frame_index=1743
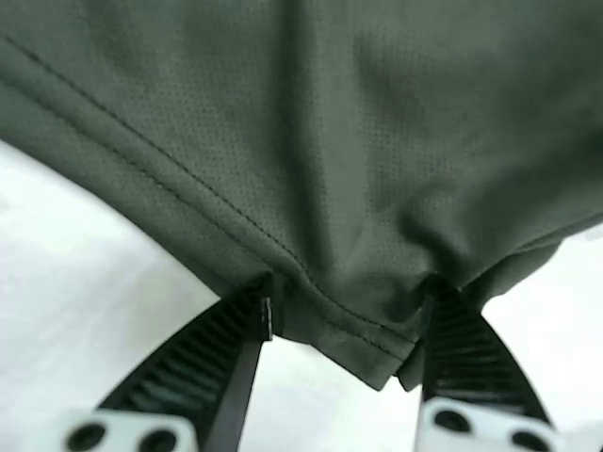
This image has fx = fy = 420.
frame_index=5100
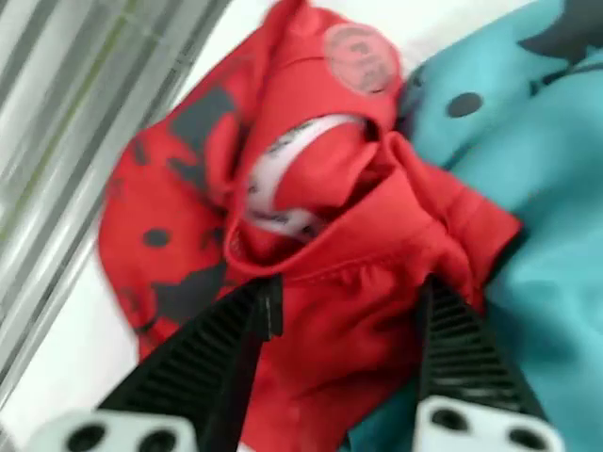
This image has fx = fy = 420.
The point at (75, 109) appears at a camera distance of 9.9 inches.
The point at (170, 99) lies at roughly 8.9 inches from the camera.
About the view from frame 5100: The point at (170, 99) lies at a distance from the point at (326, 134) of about 5.2 inches.
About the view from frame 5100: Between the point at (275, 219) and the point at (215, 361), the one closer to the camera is the point at (215, 361).
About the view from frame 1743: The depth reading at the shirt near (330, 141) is 4.3 inches.
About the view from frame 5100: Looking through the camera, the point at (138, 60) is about 9.3 inches away.
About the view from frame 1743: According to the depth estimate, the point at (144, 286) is 5.1 inches from the camera.
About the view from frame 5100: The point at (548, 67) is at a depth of 5.0 inches.
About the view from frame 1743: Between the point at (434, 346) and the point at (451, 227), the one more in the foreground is the point at (434, 346).
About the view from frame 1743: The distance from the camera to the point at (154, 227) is 4.7 inches.
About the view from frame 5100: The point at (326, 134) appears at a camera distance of 5.0 inches.
